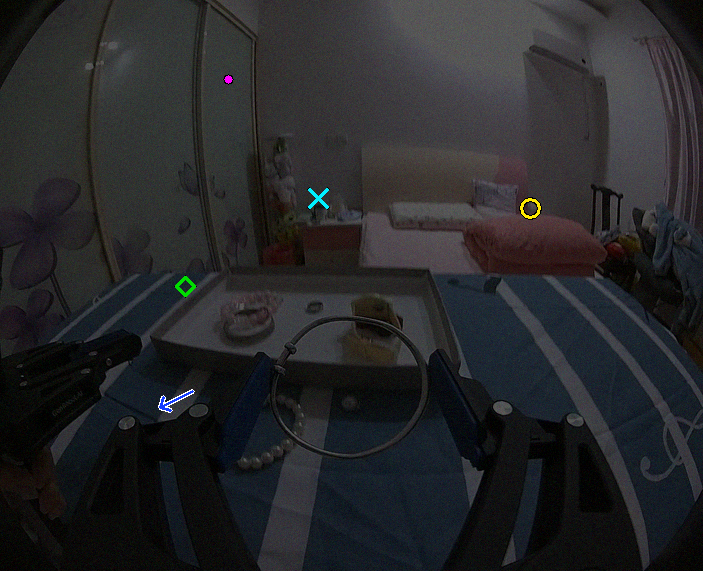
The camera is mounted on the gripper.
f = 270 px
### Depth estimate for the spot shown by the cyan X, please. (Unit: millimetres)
2228

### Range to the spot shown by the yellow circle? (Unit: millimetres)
1973

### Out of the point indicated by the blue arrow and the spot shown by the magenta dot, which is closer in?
point indicated by the blue arrow

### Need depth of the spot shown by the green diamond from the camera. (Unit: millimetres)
446

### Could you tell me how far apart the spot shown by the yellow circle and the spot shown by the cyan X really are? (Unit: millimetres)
1908

